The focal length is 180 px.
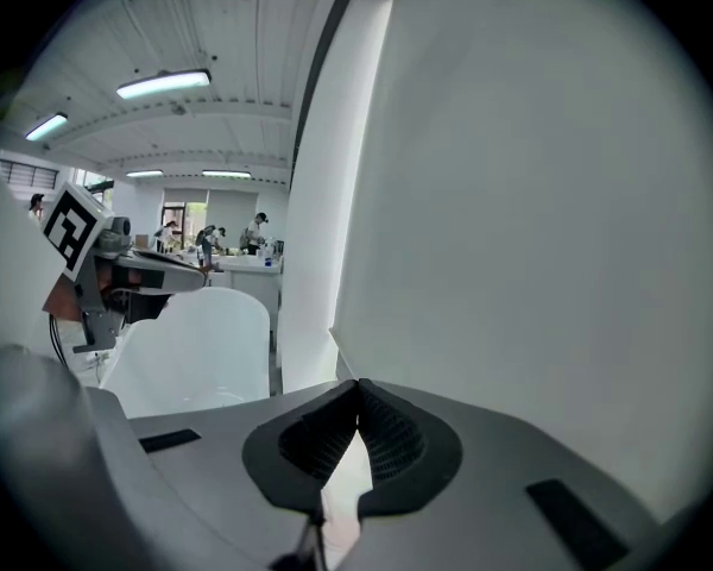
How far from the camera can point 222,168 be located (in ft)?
10.528

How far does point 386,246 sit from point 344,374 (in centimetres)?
70.6

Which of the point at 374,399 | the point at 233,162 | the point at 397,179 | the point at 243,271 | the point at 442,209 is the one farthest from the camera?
the point at 233,162

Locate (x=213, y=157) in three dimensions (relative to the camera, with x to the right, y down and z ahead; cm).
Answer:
(-319.6, -288.5, 294.3)

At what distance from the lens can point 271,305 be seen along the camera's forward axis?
1641mm

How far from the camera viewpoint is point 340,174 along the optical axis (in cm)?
51.4

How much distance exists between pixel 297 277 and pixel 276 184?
478.3 cm

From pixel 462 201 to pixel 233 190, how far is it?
5.725m

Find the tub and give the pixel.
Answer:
[206, 343]

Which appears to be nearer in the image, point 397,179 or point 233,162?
point 397,179

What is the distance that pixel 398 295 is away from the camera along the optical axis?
29.8 centimetres

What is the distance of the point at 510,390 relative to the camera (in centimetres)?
12.0

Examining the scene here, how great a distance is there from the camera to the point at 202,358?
0.832m

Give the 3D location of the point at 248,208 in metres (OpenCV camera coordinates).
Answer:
(-2.904, -2.090, 4.281)

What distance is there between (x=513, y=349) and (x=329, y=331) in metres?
0.572

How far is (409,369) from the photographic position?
25.9 centimetres

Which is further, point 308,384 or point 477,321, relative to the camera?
point 308,384

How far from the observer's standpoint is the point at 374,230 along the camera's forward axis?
0.382 meters
